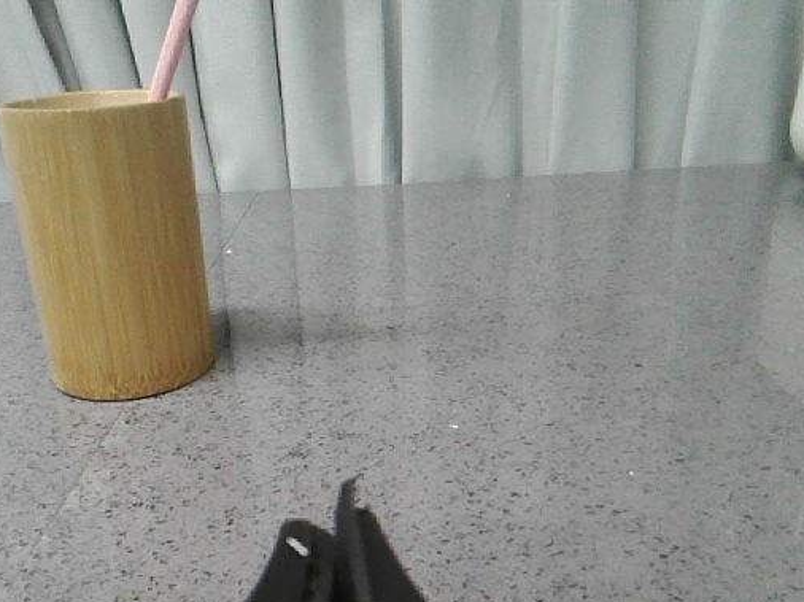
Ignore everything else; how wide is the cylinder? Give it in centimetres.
7.7 cm or so.
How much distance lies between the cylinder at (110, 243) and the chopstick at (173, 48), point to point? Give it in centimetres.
8.5 cm or so.
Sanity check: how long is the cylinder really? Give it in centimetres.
close to 15.0 cm
